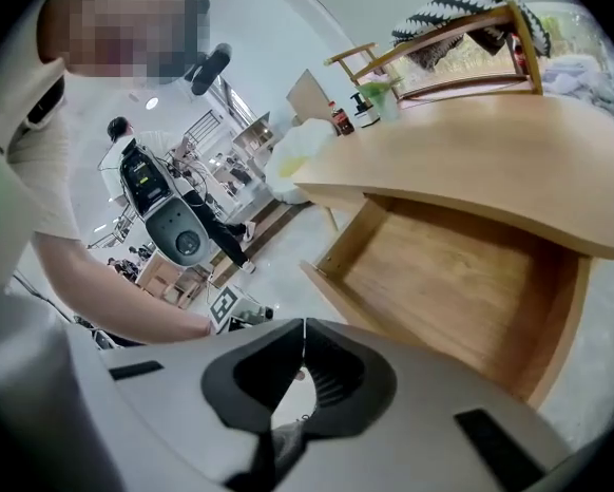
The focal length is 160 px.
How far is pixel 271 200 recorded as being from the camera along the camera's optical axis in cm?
174.7

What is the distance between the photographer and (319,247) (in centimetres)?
101.1

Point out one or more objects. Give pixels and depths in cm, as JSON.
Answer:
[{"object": "open drawer", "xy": [456, 281], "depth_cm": 15.7}]

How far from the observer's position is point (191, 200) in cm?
105.0

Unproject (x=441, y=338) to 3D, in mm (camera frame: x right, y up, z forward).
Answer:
(153, -107, 136)

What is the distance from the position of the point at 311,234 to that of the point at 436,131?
97.6 centimetres

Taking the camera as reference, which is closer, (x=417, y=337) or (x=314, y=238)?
(x=417, y=337)

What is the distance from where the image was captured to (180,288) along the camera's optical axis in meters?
1.85

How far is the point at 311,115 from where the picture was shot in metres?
1.35

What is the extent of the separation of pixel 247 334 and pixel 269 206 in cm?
177.9

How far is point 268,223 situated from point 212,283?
84.6 centimetres

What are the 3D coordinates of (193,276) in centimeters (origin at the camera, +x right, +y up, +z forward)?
(-148.6, -40.0, 184.4)

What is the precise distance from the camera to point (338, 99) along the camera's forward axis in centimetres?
97.7

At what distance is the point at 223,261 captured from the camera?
168.0cm

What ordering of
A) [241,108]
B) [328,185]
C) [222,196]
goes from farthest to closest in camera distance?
[241,108]
[222,196]
[328,185]

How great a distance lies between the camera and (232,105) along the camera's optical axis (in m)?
3.57

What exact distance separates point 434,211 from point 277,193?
55.09 inches

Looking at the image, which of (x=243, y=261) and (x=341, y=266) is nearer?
(x=341, y=266)
